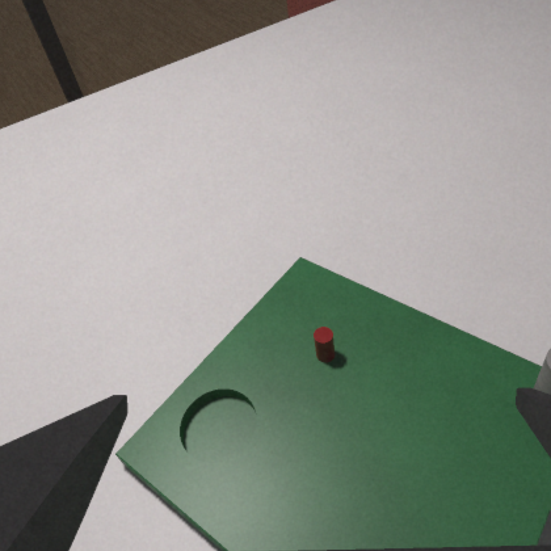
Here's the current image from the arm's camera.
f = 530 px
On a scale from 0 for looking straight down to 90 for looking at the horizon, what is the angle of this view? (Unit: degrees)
43 deg

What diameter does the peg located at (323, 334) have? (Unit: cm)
1 centimeter

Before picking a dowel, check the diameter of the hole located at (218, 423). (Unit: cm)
4 centimeters

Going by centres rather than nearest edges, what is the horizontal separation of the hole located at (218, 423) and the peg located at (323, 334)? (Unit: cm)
6 centimeters

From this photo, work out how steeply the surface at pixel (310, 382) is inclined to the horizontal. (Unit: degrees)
0 deg

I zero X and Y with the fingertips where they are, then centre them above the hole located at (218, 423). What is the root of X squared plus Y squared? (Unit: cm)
8 centimeters

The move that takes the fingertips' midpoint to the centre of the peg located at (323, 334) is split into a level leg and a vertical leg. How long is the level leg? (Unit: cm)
9 centimeters

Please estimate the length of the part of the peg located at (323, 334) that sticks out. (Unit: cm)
2 centimeters

